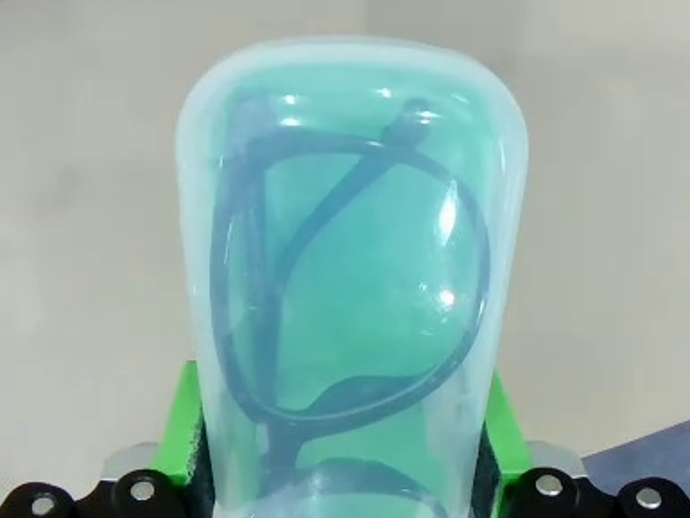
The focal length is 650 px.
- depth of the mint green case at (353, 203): 10.3 cm
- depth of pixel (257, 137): 10.1 cm
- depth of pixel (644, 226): 30.3 cm
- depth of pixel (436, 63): 10.0 cm
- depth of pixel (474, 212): 10.5 cm
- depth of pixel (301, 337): 11.0 cm
